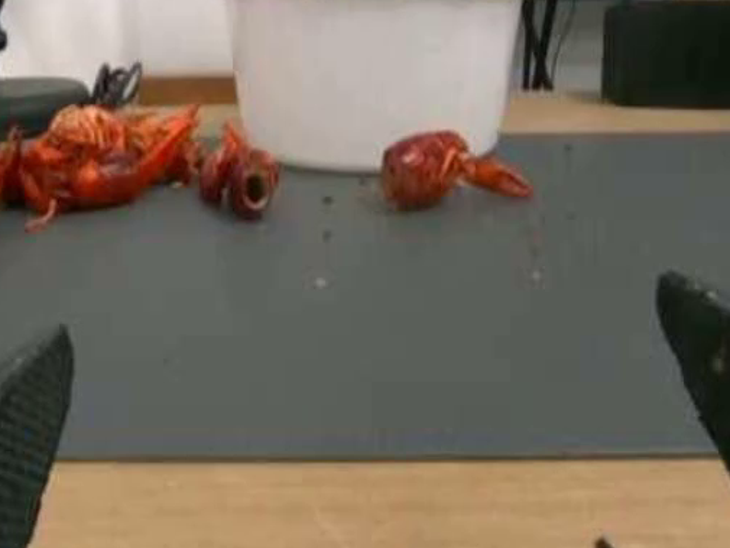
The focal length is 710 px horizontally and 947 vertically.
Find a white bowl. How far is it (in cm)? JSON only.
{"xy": [347, 64], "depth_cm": 42.6}
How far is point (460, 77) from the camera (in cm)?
43.8
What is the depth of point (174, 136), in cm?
41.8
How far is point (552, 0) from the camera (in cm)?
178.0
